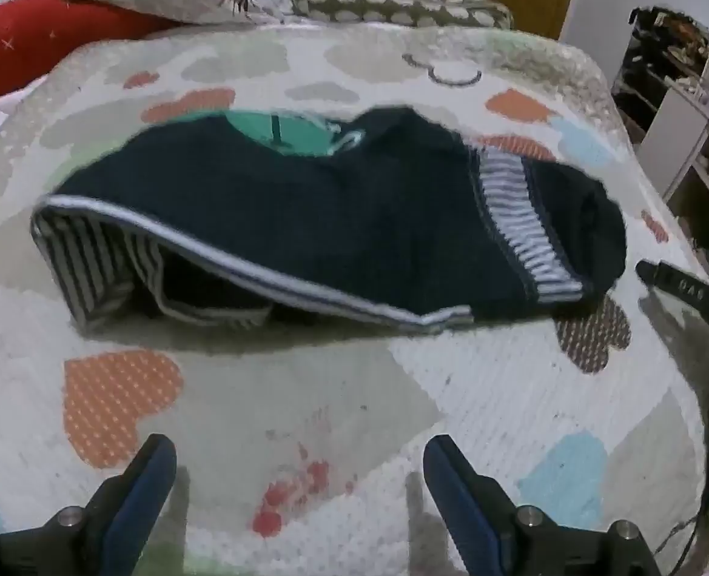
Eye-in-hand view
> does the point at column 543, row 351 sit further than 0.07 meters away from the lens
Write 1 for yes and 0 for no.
1
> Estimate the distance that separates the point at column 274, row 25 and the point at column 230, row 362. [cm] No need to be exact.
61 centimeters
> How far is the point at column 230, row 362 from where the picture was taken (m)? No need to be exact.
0.15 meters
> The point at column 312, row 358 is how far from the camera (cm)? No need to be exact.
16 centimeters
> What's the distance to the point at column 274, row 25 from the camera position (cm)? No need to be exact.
52 centimeters
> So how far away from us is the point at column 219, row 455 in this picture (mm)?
124 millimeters
